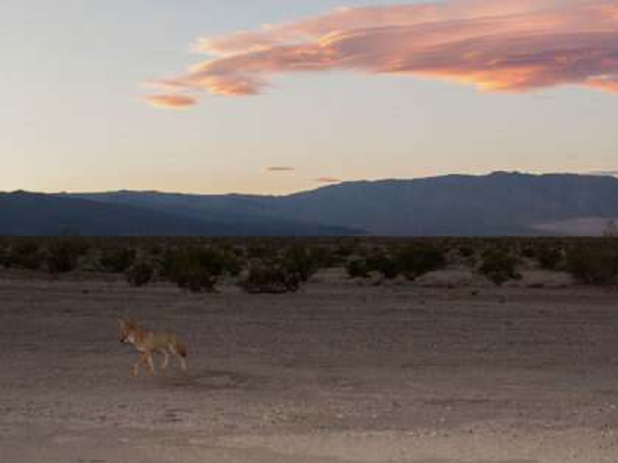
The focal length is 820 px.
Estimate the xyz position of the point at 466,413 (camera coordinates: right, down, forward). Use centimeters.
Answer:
(184, 212, 943)

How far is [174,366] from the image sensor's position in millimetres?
12616

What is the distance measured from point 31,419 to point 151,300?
53.4ft

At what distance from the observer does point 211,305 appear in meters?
23.5

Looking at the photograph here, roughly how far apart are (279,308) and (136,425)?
45.3 ft

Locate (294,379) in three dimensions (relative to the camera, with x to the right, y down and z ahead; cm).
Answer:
(-21, 213, 1167)

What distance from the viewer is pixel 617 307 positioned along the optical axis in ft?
75.4

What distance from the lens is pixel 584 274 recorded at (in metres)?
31.4

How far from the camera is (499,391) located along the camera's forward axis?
10.8m

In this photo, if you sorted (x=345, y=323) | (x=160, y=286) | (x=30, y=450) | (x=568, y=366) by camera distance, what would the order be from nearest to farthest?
(x=30, y=450), (x=568, y=366), (x=345, y=323), (x=160, y=286)

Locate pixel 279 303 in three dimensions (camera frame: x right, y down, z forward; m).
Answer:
(-0.88, 2.14, 24.35)

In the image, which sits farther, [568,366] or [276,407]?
[568,366]

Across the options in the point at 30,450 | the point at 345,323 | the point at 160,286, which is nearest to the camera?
the point at 30,450

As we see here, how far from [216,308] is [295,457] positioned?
15.2m

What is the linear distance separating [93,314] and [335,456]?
14.5m

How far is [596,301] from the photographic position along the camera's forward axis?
24894 mm

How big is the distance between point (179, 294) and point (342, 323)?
9.78m

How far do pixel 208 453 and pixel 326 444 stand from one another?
1171 millimetres

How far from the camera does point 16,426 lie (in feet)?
28.7

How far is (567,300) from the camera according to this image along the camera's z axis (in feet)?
83.5

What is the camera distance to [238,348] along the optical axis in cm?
1498

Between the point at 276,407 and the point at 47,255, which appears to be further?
the point at 47,255
